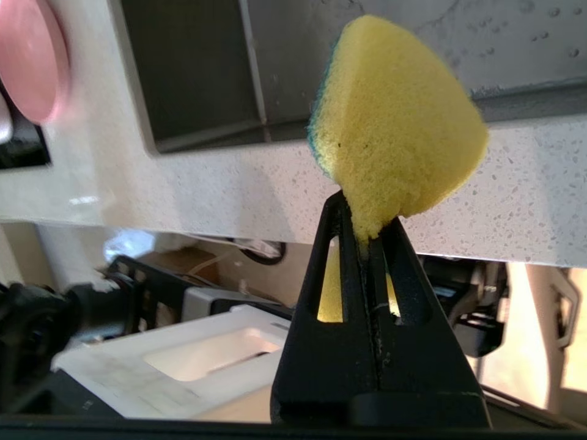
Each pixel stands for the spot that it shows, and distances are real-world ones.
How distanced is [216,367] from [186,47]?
0.431 metres

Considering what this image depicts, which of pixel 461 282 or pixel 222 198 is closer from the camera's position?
pixel 222 198

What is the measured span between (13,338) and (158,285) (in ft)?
0.603

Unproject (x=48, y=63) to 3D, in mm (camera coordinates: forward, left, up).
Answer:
(604, 359, 231)

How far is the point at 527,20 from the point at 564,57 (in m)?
0.055

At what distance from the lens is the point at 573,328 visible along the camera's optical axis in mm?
905

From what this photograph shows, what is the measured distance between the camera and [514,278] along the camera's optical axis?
3.078 feet

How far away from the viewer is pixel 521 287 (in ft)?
3.055

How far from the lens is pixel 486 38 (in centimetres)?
43.2

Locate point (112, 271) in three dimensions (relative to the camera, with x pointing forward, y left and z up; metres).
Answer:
(0.679, 0.302, -0.087)

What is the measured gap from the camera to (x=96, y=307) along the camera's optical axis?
59.9 cm

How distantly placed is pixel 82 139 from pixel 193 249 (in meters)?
1.401

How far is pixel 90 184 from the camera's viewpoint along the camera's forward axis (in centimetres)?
63.6

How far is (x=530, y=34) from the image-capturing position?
40.5cm

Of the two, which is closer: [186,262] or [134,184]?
[134,184]

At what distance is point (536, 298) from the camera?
91.5cm

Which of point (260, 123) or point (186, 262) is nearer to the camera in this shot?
point (260, 123)

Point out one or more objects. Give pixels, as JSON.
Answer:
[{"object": "sponge", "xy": [398, 128]}]
